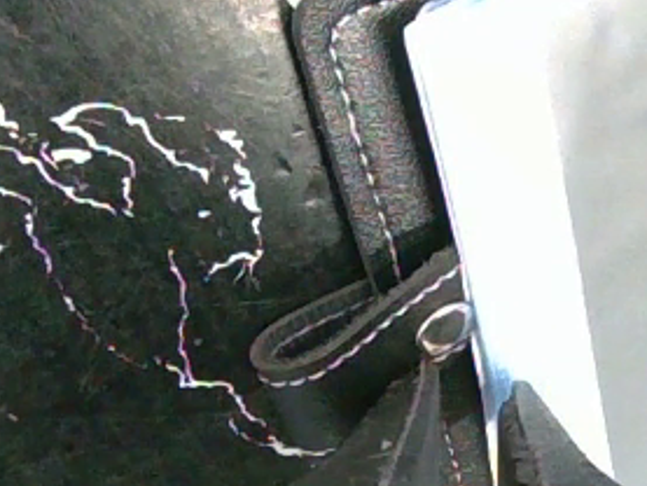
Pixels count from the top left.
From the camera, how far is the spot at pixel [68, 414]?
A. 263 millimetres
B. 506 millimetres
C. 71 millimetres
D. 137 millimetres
D
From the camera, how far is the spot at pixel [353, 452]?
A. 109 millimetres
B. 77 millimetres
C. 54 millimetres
A
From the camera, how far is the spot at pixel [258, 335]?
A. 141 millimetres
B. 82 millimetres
A
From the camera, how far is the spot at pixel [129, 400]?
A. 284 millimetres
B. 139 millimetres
B
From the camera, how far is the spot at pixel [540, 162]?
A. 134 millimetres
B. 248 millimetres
A
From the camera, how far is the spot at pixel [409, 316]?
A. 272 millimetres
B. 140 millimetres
B
